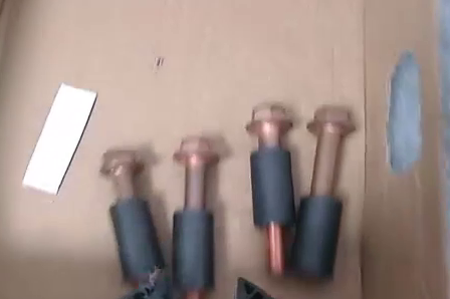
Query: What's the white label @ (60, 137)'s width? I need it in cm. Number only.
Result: 1.9
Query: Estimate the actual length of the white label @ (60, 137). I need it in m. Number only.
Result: 0.053
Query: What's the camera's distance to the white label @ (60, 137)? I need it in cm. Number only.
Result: 21.4
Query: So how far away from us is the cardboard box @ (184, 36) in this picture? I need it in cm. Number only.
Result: 22.5
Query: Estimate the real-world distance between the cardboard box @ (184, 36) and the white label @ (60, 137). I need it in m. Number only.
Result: 0.079
